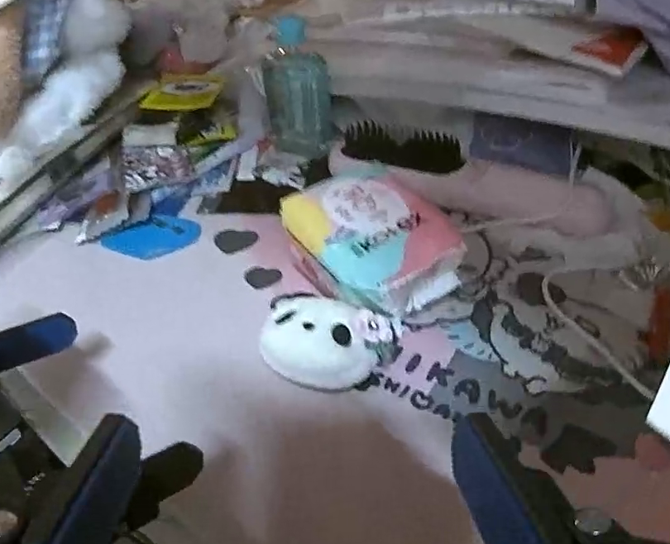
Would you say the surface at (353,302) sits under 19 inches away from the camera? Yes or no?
Yes
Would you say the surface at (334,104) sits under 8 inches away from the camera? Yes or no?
No
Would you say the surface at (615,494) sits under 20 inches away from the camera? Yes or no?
Yes
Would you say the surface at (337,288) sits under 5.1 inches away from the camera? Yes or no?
No
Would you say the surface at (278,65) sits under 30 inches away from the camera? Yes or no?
Yes
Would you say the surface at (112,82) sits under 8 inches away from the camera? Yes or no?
No
